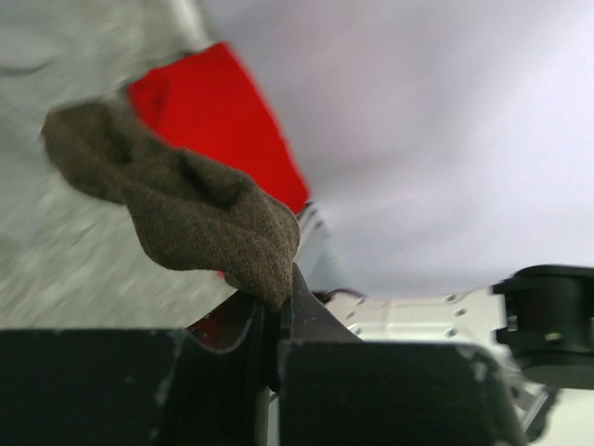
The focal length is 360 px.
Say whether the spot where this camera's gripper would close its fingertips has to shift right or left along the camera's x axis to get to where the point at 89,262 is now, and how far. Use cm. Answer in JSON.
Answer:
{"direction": "left", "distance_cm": 20.3}

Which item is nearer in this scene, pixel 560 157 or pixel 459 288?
pixel 560 157

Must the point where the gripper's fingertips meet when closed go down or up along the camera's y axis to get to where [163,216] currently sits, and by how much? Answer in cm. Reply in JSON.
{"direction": "up", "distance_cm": 2.1}

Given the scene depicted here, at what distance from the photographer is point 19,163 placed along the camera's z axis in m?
0.32

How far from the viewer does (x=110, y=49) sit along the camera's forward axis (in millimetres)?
417

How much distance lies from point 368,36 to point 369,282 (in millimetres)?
499

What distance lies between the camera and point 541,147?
1.709 feet

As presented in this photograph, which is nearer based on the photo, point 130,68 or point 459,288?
point 130,68

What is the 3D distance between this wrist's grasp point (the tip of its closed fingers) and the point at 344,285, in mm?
689

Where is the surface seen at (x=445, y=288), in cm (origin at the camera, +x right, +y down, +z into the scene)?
(30.9, 13.0, 74.5)

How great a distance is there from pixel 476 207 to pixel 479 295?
0.983 feet

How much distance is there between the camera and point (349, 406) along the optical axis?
3.0 cm

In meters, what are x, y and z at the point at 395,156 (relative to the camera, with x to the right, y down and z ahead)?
(0.169, -0.116, 0.611)

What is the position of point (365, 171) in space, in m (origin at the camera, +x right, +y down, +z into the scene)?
(0.124, -0.096, 0.648)

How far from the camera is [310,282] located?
70.0cm

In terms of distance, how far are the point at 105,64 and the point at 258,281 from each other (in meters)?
0.42

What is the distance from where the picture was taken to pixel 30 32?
330 millimetres

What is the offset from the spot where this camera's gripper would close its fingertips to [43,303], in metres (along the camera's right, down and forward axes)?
(-0.223, 0.053, 0.176)

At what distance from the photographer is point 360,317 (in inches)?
16.45

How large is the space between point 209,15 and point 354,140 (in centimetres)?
30.7

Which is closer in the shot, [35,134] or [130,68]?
[35,134]

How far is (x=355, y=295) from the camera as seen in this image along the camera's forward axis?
45.7 centimetres

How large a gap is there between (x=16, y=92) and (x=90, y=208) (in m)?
0.12

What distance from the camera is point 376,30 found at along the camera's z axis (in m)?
0.51

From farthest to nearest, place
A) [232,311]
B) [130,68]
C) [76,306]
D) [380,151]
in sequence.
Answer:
[380,151] > [130,68] > [76,306] > [232,311]

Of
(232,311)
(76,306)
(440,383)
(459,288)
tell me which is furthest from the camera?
(459,288)

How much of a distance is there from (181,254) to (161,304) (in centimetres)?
34.8
